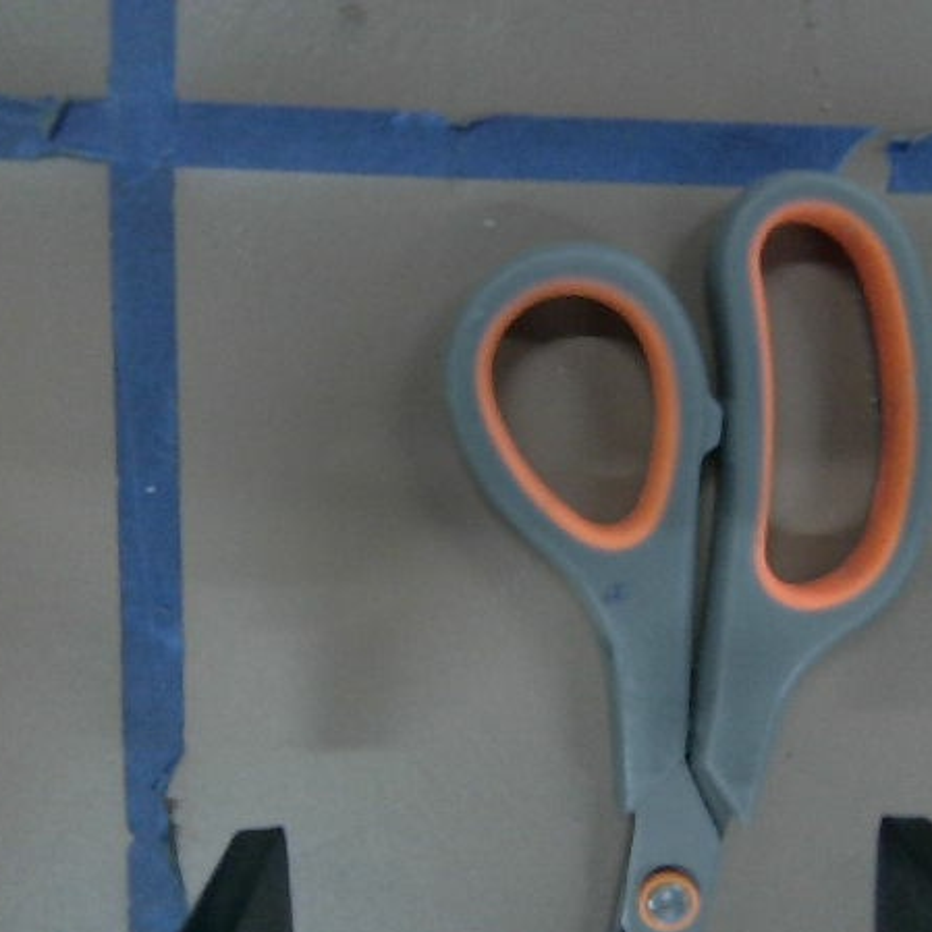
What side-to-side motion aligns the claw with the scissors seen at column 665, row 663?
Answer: 1.5 centimeters right
